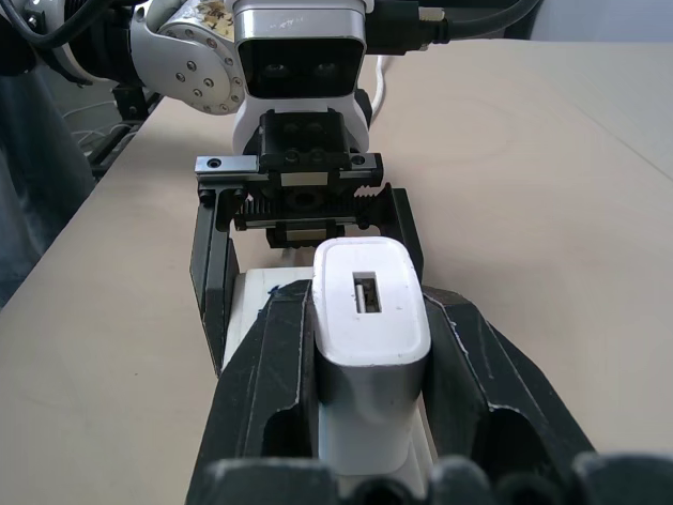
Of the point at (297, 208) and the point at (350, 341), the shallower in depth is the point at (350, 341).
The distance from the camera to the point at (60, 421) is 152 mm.
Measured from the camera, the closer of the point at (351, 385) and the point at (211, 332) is the point at (351, 385).
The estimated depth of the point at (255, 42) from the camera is 133 mm.
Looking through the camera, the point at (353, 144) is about 181 mm away.
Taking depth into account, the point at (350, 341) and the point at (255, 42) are 103 mm apart.
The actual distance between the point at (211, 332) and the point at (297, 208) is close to 65 mm.
